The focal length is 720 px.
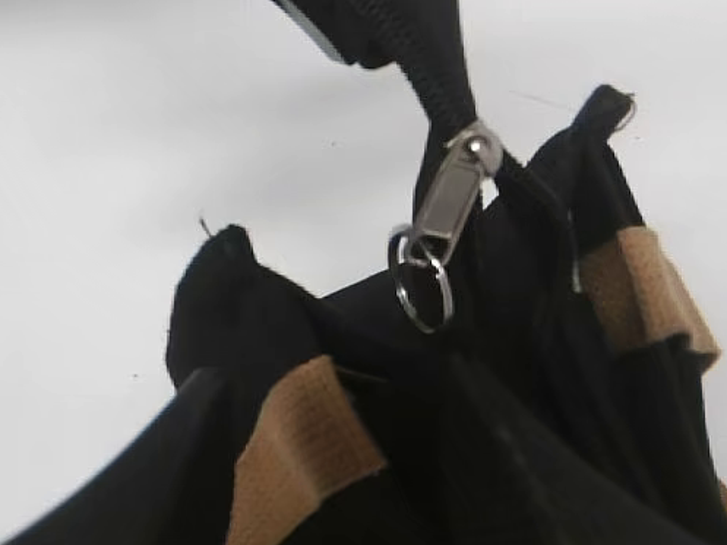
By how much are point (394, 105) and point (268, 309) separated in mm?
243

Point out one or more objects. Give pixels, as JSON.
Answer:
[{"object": "ring", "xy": [420, 281]}]

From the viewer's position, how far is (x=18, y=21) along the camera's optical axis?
0.375 m

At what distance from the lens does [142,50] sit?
0.375 meters

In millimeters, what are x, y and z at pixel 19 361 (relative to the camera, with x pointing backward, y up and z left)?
(-319, -40, 153)

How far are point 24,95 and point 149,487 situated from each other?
1.104 feet

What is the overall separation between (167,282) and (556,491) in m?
0.278

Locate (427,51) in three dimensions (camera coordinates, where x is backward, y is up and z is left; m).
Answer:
(-0.127, 0.039, -0.011)

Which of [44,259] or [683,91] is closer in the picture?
[44,259]

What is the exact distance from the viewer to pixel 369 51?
0.143 m

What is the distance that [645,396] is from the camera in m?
0.163

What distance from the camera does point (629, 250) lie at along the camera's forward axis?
0.171 metres

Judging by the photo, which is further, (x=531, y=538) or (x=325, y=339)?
(x=325, y=339)

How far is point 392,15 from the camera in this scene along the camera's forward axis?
0.128m

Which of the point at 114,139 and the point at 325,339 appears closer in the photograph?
the point at 325,339

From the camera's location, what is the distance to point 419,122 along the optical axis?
1.222 feet

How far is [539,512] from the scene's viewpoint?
0.078m

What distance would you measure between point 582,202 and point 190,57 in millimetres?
260
